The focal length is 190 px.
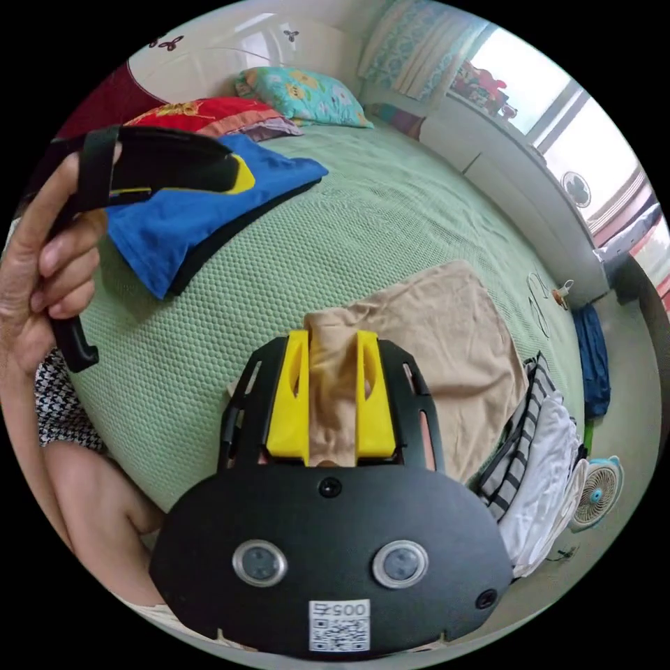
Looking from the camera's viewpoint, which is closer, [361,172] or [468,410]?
[468,410]

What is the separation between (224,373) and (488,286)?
400 mm

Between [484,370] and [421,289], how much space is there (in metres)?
0.118

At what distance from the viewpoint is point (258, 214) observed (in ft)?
0.606

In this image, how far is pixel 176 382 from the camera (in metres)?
0.122

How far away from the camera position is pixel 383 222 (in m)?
0.244

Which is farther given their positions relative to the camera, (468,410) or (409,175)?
(409,175)

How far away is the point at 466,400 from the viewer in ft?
0.578

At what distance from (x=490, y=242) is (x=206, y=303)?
626 mm

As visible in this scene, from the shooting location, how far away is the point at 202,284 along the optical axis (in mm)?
149

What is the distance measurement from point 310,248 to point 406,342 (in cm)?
13.5

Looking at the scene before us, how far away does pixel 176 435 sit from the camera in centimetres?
11.0

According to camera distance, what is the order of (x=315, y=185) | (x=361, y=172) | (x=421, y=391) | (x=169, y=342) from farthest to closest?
(x=361, y=172) → (x=315, y=185) → (x=169, y=342) → (x=421, y=391)

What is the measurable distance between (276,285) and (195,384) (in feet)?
0.356

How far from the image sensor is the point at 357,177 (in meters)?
0.289

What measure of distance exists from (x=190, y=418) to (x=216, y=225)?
0.168m

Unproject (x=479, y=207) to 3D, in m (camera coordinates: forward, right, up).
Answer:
(0.501, 0.521, 0.477)

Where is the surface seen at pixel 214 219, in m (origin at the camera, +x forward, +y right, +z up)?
(0.142, -0.114, 0.111)

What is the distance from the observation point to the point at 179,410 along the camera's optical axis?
0.384 ft

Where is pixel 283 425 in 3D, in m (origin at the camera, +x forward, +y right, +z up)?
(0.066, -0.019, -0.032)

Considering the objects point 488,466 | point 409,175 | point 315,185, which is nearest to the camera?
point 488,466

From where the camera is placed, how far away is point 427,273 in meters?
0.214

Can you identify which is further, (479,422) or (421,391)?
(479,422)
